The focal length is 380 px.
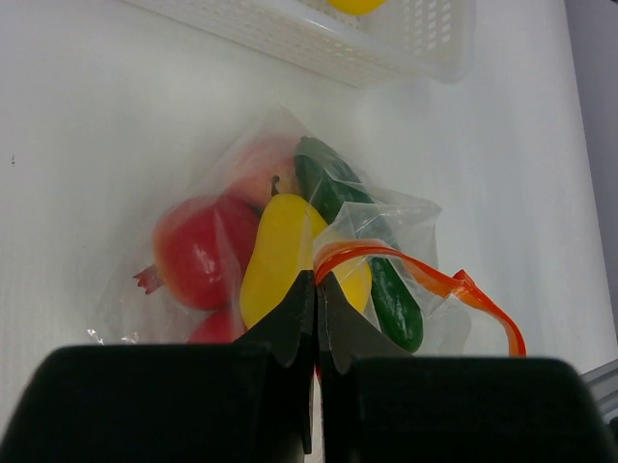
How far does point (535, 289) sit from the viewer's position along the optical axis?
49.4cm

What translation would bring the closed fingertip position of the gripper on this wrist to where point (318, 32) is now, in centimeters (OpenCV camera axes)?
(0.2, -15.1, 9.9)

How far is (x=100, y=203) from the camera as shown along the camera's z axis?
0.256 metres

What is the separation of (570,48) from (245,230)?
681 millimetres

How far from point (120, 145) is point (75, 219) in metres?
0.060

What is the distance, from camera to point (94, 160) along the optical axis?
0.842 ft

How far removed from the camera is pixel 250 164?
30.9 centimetres

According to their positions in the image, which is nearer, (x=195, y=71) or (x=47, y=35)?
(x=47, y=35)

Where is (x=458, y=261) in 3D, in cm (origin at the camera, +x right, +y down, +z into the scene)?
(16.3, 3.4, 42.5)

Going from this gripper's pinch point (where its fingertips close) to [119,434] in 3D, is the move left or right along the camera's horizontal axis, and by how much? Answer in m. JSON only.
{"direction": "left", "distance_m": 0.017}

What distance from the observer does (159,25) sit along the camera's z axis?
0.949ft

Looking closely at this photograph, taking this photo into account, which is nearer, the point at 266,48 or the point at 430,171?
the point at 266,48

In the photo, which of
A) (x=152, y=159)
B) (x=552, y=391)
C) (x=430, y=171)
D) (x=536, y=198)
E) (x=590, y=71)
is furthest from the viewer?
(x=590, y=71)

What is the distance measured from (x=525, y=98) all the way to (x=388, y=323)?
480mm

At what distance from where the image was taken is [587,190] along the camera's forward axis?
1.953ft

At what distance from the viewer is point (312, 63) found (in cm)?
33.2

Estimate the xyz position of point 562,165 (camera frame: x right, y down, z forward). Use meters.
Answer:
(0.375, -0.101, 0.564)

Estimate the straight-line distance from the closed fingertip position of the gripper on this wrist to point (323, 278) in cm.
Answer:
1.8

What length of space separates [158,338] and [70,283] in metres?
0.068

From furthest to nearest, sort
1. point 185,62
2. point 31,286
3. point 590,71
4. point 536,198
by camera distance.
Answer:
point 590,71, point 536,198, point 185,62, point 31,286

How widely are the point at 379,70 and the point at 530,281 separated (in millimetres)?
350

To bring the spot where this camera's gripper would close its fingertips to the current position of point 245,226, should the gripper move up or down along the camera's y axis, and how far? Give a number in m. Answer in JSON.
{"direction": "up", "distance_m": 0.023}

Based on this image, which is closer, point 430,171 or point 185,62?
point 185,62

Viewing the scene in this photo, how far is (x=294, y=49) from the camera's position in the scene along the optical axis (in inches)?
12.02

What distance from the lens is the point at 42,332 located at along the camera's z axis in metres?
0.232

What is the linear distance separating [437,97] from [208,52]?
268mm

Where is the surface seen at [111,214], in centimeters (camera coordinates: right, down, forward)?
(-14.0, -1.2, 25.8)
